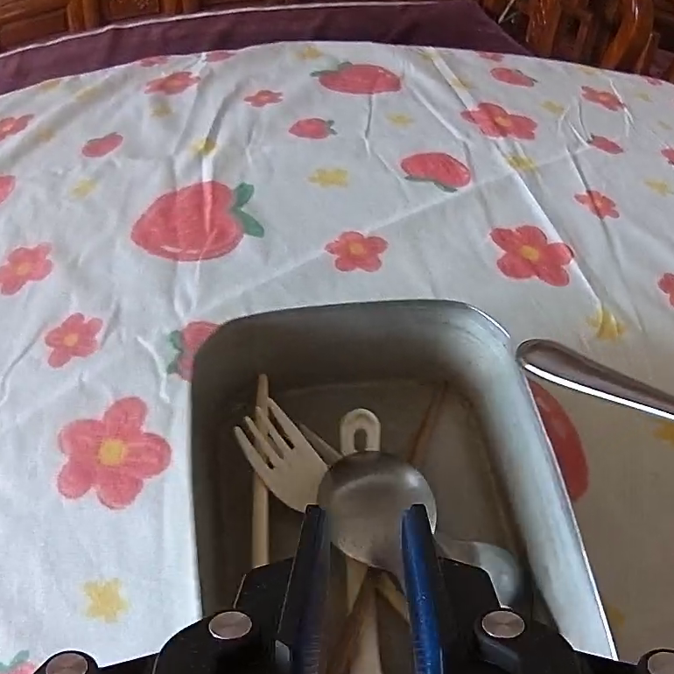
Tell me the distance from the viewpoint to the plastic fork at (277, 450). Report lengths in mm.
202 mm

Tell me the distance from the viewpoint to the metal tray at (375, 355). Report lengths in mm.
231 mm

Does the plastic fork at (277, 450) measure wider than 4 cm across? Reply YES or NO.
NO

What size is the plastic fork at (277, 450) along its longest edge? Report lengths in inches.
1.6 in

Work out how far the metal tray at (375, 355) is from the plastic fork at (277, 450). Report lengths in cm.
6.0 cm

